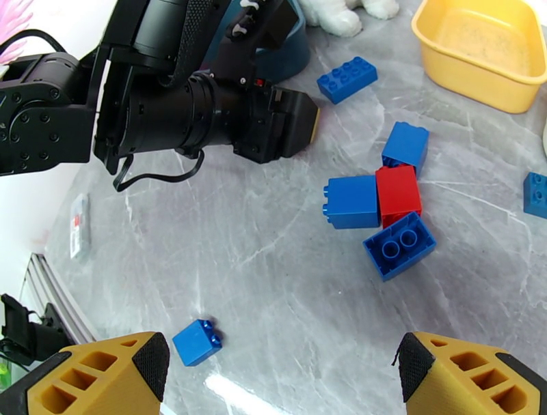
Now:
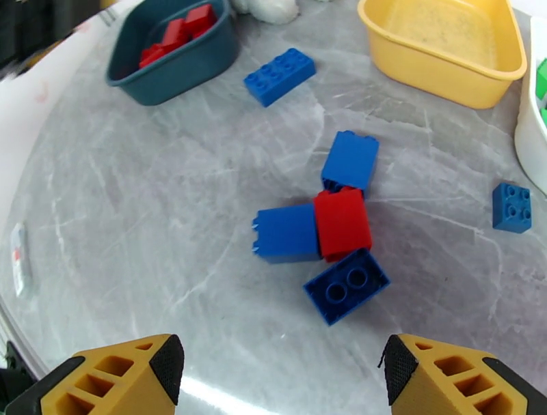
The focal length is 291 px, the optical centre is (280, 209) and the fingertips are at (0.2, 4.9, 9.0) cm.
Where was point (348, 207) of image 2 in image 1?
[403, 178]
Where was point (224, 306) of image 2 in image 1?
[289, 264]
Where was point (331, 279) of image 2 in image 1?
[386, 239]
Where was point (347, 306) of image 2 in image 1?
[399, 262]
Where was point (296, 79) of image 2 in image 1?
[361, 82]
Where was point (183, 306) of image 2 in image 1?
[250, 265]
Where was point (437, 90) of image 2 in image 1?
[477, 96]
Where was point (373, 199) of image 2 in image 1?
[423, 181]
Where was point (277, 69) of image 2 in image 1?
[346, 72]
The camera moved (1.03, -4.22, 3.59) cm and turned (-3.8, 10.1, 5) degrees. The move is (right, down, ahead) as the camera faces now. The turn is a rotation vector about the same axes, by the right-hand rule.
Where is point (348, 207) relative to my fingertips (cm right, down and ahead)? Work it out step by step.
Same point in image 1: (403, 178)
Lens distortion: too large to triangulate
Estimated depth ≈ 17.9 cm
Right of the camera = (x - centre x) * depth / focal length = (348 - 280) * 17.9 / 291 = 4.2 cm
Down from the camera = (y - centre y) * depth / focal length = (207 - 209) * 17.9 / 291 = -0.1 cm
From the fingertips = (right, down, depth) - fingertips = (4.2, -0.1, 17.9) - (0.2, 4.9, 9.0) = (4.0, -5.0, 8.9) cm
Between the fingers? no
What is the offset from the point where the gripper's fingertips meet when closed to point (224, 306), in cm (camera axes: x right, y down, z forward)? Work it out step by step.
Same point in image 1: (289, 264)
Lens distortion: too large to triangulate
Estimated depth ≈ 20.9 cm
Right of the camera ≈ -4.3 cm
Down from the camera ≈ 7.3 cm
From the fingertips = (right, down, depth) - fingertips = (-4.3, 7.3, 20.9) - (0.2, 4.9, 9.0) = (-4.5, 2.4, 11.9) cm
Between the fingers? no
